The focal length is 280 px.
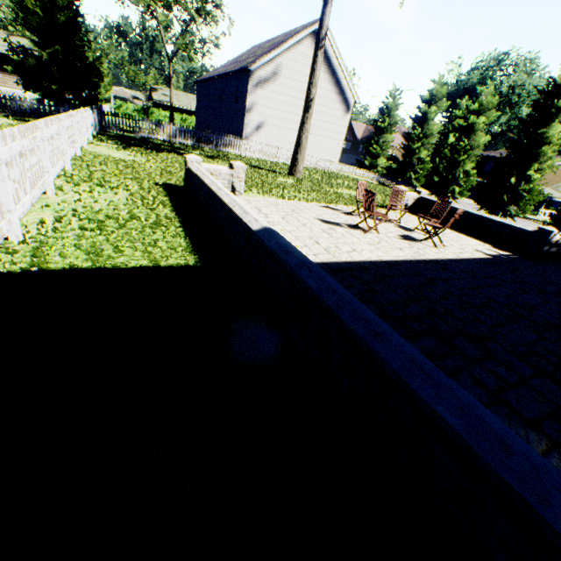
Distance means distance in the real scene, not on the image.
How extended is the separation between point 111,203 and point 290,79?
73.8 ft

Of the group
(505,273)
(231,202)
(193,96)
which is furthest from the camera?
(193,96)

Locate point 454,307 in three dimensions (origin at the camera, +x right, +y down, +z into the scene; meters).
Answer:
(2.95, 0.45, 4.75)

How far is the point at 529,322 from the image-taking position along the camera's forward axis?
4785 mm

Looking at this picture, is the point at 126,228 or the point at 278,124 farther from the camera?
the point at 278,124

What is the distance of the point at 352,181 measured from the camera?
2047 cm

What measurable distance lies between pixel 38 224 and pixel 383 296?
581cm

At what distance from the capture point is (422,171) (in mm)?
31375

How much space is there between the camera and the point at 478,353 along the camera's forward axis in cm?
364

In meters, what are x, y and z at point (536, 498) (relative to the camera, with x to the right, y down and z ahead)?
(1.15, 0.98, 1.26)

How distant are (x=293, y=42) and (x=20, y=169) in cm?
2366

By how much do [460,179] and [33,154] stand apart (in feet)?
105

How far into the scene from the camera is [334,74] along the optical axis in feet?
78.6

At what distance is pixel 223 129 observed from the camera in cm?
2781

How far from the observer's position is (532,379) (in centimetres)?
336

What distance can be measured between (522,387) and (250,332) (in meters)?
3.18

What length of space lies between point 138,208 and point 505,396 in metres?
7.10

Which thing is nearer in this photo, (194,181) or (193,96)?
(194,181)

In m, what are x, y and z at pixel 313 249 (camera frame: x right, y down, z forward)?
(0.70, -0.66, 5.99)

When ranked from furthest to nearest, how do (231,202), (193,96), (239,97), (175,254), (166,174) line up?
(193,96) → (239,97) → (166,174) → (231,202) → (175,254)

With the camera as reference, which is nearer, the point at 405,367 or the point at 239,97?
the point at 405,367

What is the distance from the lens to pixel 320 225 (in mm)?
7812

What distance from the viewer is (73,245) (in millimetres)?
4242
